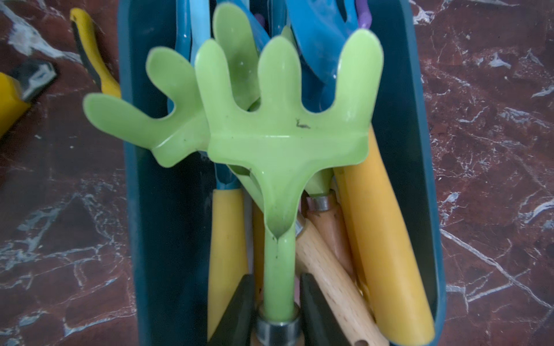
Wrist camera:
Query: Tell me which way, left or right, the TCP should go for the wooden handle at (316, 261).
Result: Right.
